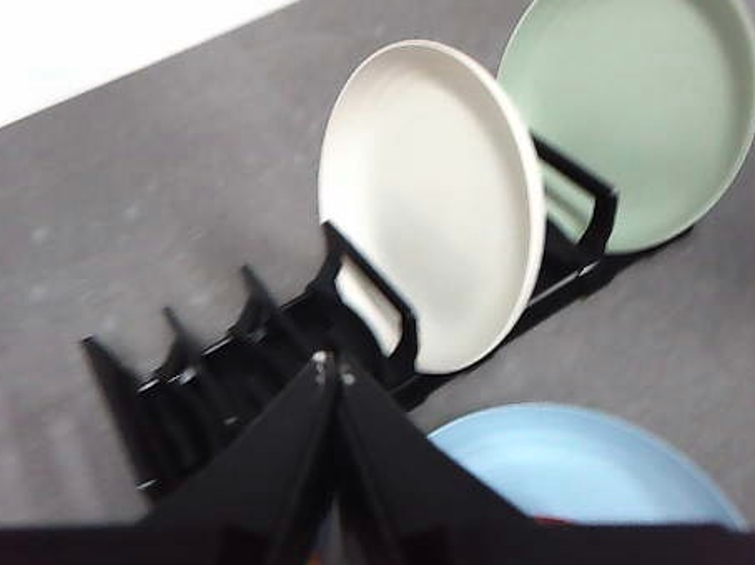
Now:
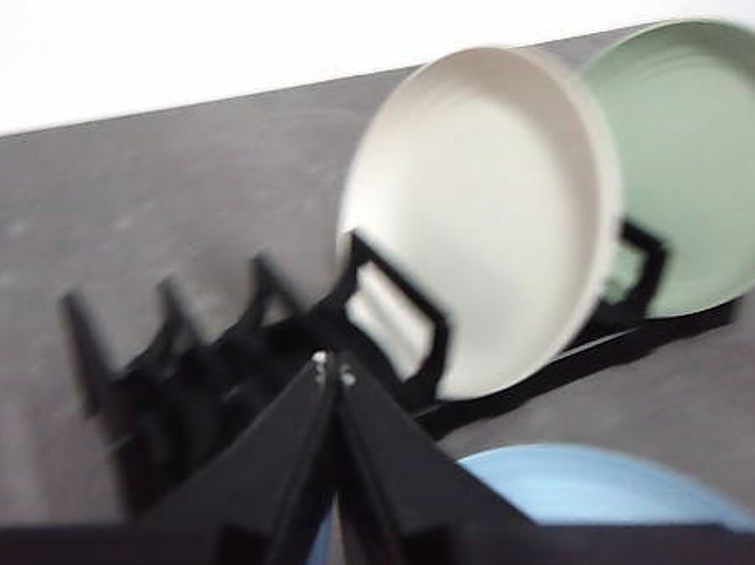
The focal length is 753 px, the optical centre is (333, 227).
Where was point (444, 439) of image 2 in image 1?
[425, 402]
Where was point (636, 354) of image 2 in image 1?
[595, 286]
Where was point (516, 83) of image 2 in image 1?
[443, 81]
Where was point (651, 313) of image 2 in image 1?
[611, 247]
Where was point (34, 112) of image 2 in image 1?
[26, 100]
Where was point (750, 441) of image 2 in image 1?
[699, 361]
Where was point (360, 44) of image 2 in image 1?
out of view
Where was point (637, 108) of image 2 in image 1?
[584, 40]
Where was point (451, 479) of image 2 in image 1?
on the gripper
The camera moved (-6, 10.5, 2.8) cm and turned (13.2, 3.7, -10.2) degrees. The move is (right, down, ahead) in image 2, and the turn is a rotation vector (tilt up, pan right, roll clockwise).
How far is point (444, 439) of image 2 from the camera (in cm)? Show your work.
Same point in image 1: (425, 402)
Lens distortion: small
With the camera's turn undone = (425, 402) rotated by (-13.2, -3.7, 10.2) degrees = (331, 607)
Disparity in y = 607 - 439 = 168 px
Pixels from centre = 607 - 227 = 380 px
Depth = (focal length * move down - pixels from centre * move ahead) / disparity = (753 * 10.5 - 380 * 2.8) / 168 = (7906.5 - 1064) / 168 = 6842.5 / 168 = 40.7 cm
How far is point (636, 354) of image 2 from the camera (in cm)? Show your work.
Same point in image 1: (595, 286)
Lens distortion: small
With the camera's turn undone = (595, 286) rotated by (-13.2, -3.7, 10.2) degrees = (523, 507)
Disparity in y = 507 - 354 = 153 px
Pixels from centre = 507 - 227 = 280 px
Depth = (focal length * move down - pixels from centre * move ahead) / disparity = (753 * 10.5 - 280 * 2.8) / 153 = (7906.5 - 784) / 153 = 7122.5 / 153 = 46.6 cm
